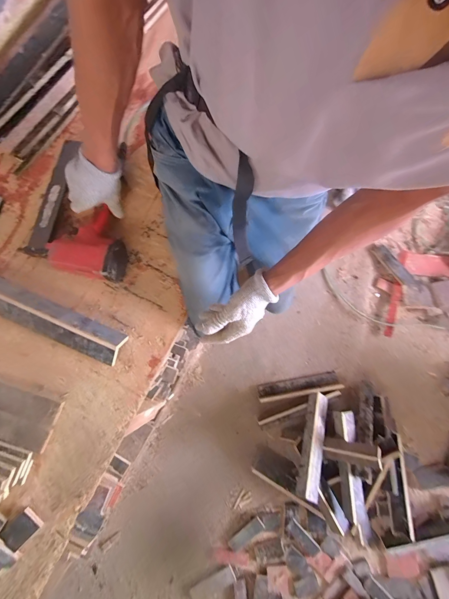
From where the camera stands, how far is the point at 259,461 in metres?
1.261

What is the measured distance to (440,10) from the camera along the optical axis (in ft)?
0.390

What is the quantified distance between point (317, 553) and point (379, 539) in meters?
0.282

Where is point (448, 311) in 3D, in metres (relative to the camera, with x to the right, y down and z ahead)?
(1.127, 0.057, 1.323)

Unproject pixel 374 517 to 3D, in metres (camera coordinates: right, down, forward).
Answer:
(0.663, 0.953, 1.190)

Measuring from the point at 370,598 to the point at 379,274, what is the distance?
143.0 cm

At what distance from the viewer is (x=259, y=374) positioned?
128.7cm

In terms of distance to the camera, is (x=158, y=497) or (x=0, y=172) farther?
(x=158, y=497)

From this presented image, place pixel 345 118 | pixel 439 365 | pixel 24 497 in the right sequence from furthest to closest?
1. pixel 439 365
2. pixel 24 497
3. pixel 345 118

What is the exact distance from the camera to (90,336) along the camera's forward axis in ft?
1.933

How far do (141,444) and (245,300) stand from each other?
0.953 meters

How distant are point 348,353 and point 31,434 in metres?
1.283

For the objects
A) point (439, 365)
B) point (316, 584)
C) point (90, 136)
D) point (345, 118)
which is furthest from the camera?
point (439, 365)

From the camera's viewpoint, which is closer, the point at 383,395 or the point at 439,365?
the point at 383,395

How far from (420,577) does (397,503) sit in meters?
0.333

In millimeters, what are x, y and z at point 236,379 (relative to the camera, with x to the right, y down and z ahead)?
(57, 374, 1278)

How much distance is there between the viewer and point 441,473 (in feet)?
4.039

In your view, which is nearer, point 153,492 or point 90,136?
point 90,136

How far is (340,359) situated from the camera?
1.330 metres

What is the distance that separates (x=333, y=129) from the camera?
0.708 feet

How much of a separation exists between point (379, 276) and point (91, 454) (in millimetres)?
1455

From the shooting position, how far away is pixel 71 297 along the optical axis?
0.633 meters

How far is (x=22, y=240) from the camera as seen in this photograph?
2.165ft
